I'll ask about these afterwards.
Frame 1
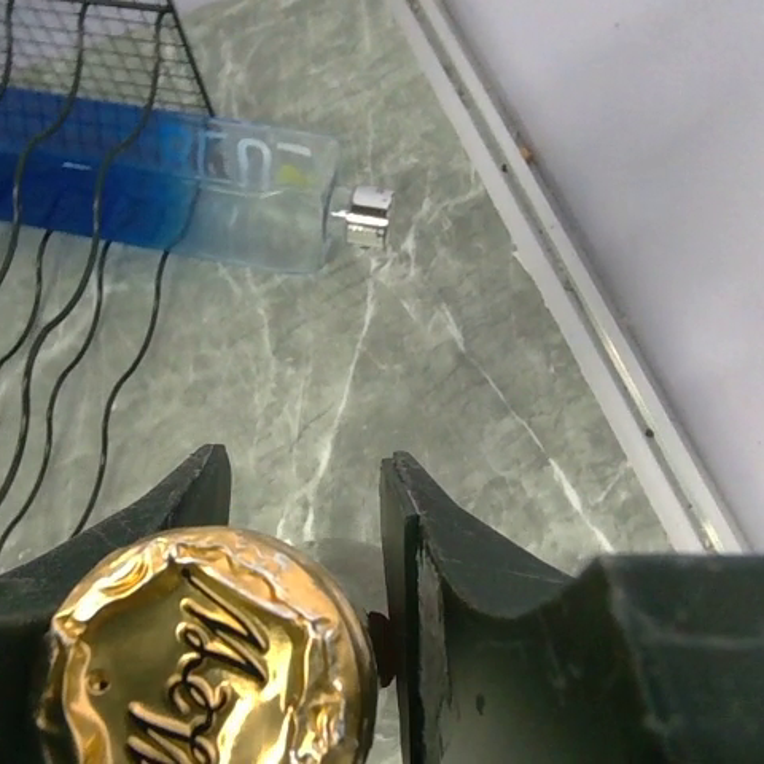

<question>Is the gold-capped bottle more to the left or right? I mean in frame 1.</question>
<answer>left</answer>
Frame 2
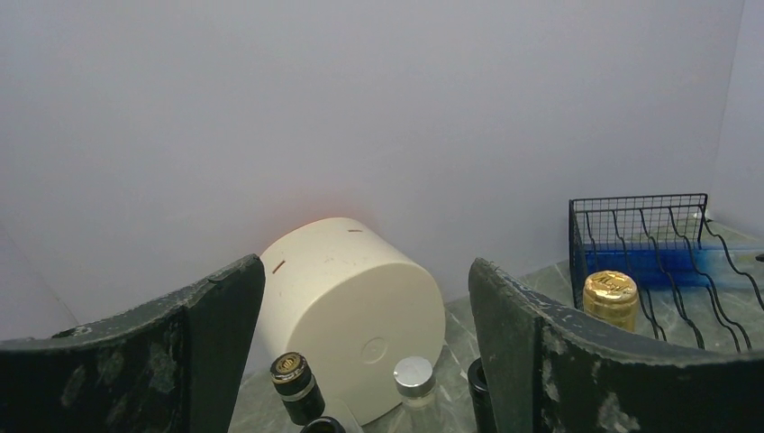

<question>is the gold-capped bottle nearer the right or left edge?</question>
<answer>right</answer>
